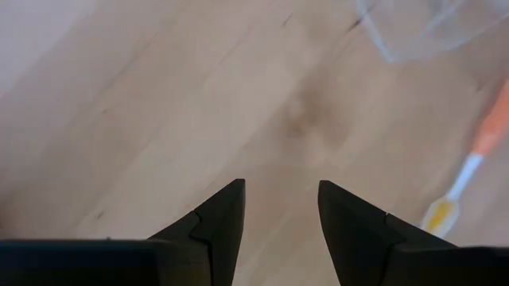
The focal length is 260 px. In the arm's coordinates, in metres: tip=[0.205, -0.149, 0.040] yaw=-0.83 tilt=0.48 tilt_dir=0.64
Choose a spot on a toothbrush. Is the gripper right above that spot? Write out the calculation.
Toothbrush: pixel (442, 214)
Going straight down, the gripper lands at: (269, 187)
Offset right in the picture ≈ 0.107 m
Offset up in the picture ≈ -0.016 m
Picture right, in the arm's axes = (cos(yaw), sin(yaw)) = (cos(-0.83), sin(-0.83)) = (0.675, -0.738)
Picture up, in the arm's axes = (-sin(yaw), cos(yaw)) = (0.738, 0.675)
Move = offset right * picture right + offset up * picture up = 0.107 * (0.675, -0.738) + (-0.016) * (0.738, 0.675) = (0.060, -0.090) m
Goal = tip + move = (0.205, -0.149) + (0.060, -0.090) = (0.265, -0.239) m
Length of the move = sqrt(0.060^2 + (-0.090)^2) = 0.108 m
Lined up (within 0.02 m)? 0.108 >= 0.02, so no
